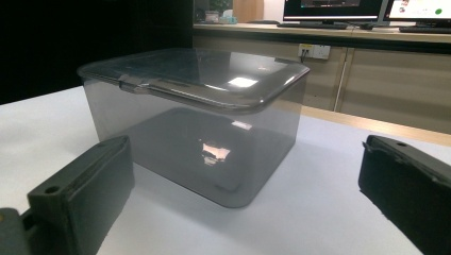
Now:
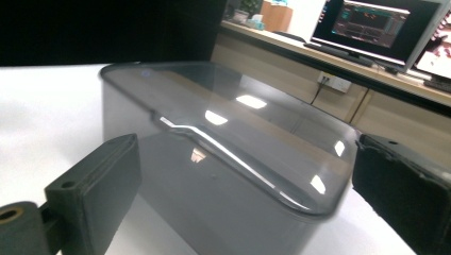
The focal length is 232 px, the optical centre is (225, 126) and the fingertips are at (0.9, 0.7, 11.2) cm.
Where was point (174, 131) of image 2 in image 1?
[138, 88]
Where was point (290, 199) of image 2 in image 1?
[230, 103]
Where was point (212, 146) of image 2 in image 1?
[166, 89]
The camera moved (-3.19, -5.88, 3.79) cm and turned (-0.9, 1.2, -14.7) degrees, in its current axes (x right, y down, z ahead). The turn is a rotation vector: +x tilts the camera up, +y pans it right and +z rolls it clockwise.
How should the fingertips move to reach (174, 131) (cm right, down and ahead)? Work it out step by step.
Same point in image 1: (138, 88)
Lens distortion: small
With the camera's turn undone = (138, 88) rotated by (0.9, -1.2, 14.7) degrees = (145, 62)
Disparity in y = 62 - 131 = -69 px
Pixels from centre = 62 - 126 = -64 px
Depth = (focal length * move down - pixels from centre * move ahead) / disparity = (232 * (-5.88) - (-64) * 3.79) / (-69) = (-1364.16 - (-242.56)) / (-69) = -1121.6 / (-69) = 16.3 cm
Right of the camera = (x - centre x) * depth / focal length = (174 - 225) * 16.3 / 232 = -3.6 cm
Down from the camera = (y - centre y) * depth / focal length = (131 - 126) * 16.3 / 232 = 0.4 cm
Offset = (right, down, depth) - fingertips = (-3.6, 0.4, 16.3) - (0.9, 0.7, 11.2) = (-4.5, -0.3, 5.1) cm
Is that point where the fingertips would close? no
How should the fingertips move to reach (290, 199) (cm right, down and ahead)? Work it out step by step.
Same point in image 1: (230, 103)
Lens distortion: small
With the camera's turn undone = (230, 103) rotated by (0.9, -1.2, 14.7) degrees = (231, 101)
Disparity in y = 101 - 199 = -98 px
Pixels from centre = 101 - 126 = -25 px
Depth = (focal length * move down - pixels from centre * move ahead) / disparity = (232 * (-5.88) - (-25) * 3.79) / (-98) = (-1364.16 - (-94.75)) / (-98) = -1269.41 / (-98) = 13.0 cm
Right of the camera = (x - centre x) * depth / focal length = (290 - 225) * 13.0 / 232 = 3.6 cm
Down from the camera = (y - centre y) * depth / focal length = (199 - 126) * 13.0 / 232 = 4.1 cm
Offset = (right, down, depth) - fingertips = (3.6, 4.1, 13.0) - (0.9, 0.7, 11.2) = (2.7, 3.4, 1.8) cm
Is that point where the fingertips would close? no
